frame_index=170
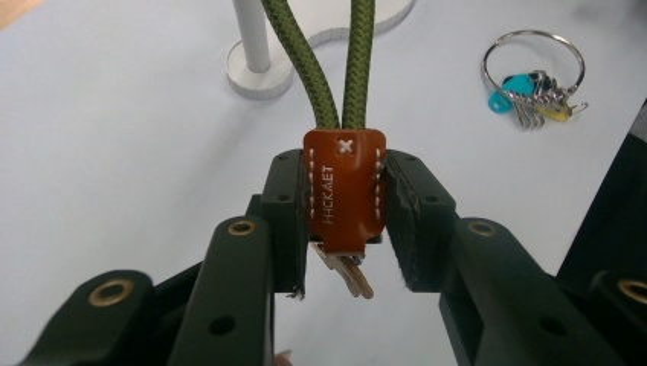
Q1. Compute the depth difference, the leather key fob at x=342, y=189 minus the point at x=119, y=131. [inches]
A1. approx. -6.7 in

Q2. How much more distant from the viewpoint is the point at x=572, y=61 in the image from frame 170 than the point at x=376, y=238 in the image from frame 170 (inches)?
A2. approx. 8.8 in

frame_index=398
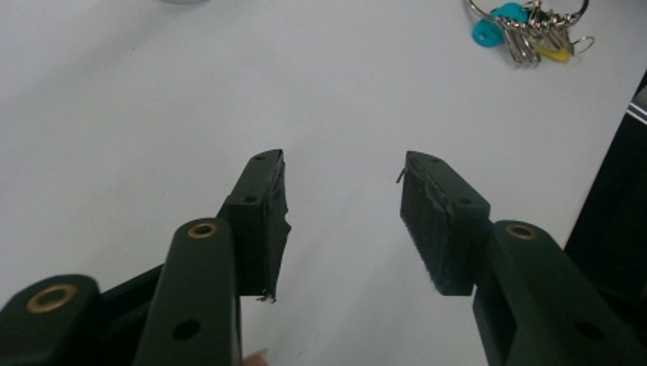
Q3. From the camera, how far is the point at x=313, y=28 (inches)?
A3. approx. 8.9 in

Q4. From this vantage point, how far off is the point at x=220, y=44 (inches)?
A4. approx. 8.3 in

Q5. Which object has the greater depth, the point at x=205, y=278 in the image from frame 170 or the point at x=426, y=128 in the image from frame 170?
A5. the point at x=426, y=128 in the image from frame 170

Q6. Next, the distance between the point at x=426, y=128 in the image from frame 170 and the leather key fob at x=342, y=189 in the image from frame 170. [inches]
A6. approx. 8.6 in

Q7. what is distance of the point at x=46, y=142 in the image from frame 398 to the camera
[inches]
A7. approx. 6.8 in

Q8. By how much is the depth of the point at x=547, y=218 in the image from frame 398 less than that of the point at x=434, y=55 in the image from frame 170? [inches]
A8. 4.7 in

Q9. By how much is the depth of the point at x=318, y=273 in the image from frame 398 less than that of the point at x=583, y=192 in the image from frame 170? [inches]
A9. 4.8 in

